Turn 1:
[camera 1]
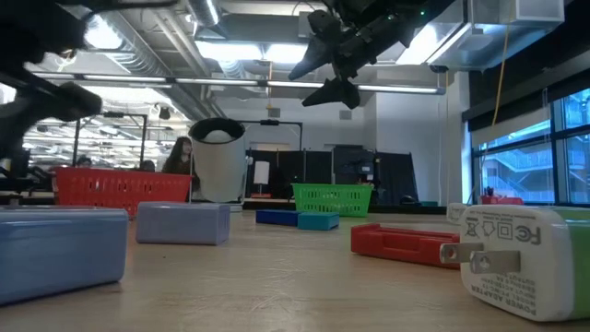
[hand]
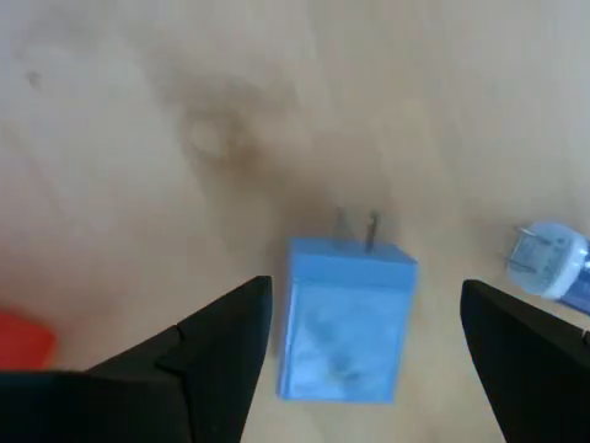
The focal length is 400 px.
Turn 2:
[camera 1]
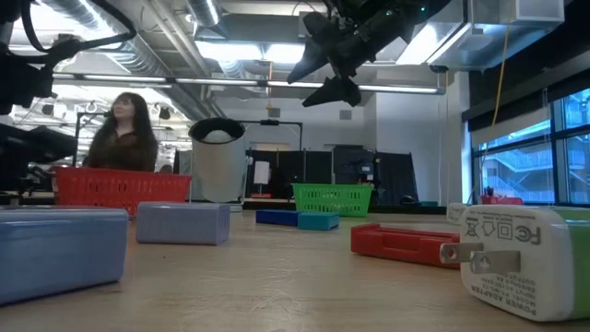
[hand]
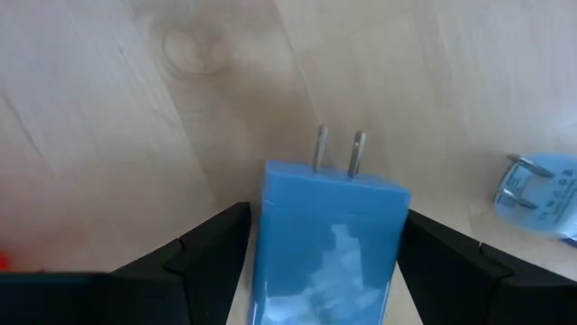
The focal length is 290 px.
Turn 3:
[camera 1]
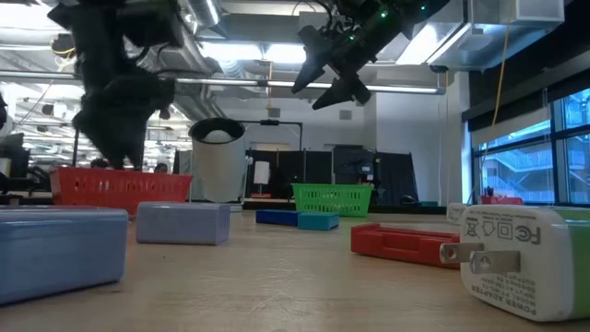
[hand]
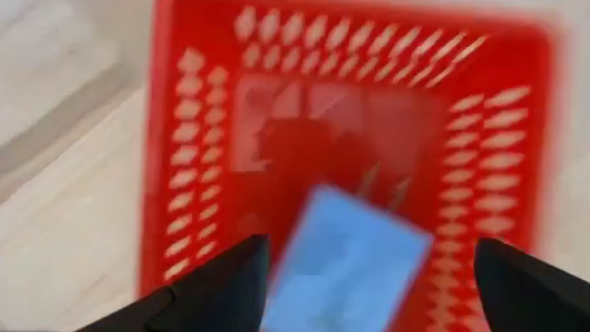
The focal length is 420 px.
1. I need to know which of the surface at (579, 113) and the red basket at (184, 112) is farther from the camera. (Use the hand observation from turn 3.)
The surface at (579, 113)
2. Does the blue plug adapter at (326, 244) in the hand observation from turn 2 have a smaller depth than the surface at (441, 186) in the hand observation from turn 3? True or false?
True
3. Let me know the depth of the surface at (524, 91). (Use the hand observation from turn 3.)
Approximately 4.9in
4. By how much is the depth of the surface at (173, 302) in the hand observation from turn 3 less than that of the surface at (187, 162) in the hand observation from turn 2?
1.4in
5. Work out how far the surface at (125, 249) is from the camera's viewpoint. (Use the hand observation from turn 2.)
Approximately 4.2in
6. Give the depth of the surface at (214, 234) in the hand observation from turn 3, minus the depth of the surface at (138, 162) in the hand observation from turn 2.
2.4in
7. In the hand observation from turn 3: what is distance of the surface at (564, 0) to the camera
Approximately 6.8in
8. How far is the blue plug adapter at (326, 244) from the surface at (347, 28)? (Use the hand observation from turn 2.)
Approximately 3.0in
